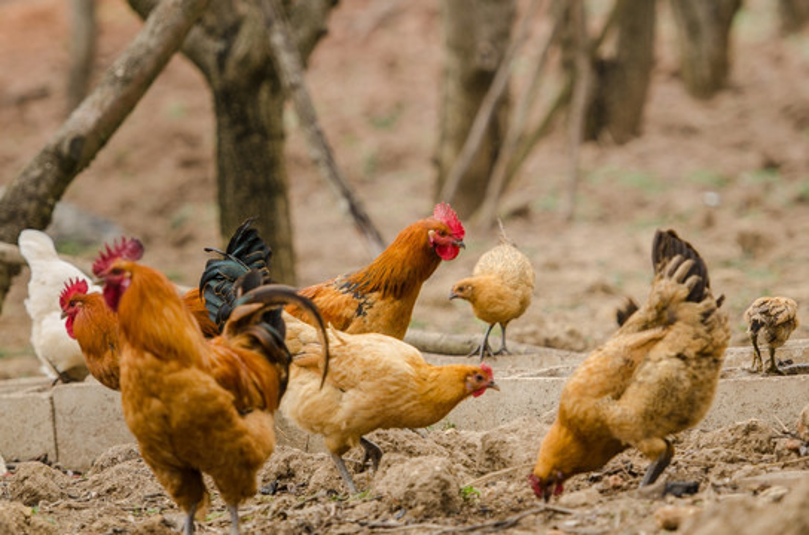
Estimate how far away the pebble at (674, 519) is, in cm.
699.6
